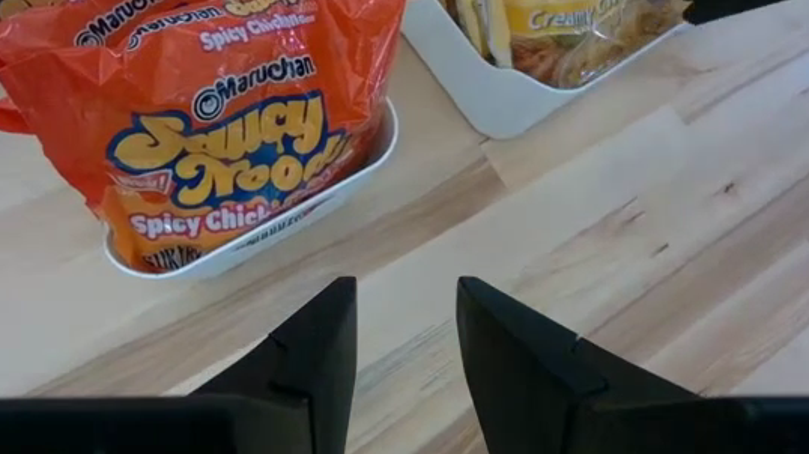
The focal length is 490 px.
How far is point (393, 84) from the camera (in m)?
0.32
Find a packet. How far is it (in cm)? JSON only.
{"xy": [202, 122], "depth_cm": 15.9}
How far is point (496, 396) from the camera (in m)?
0.08
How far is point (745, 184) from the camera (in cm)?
34.8
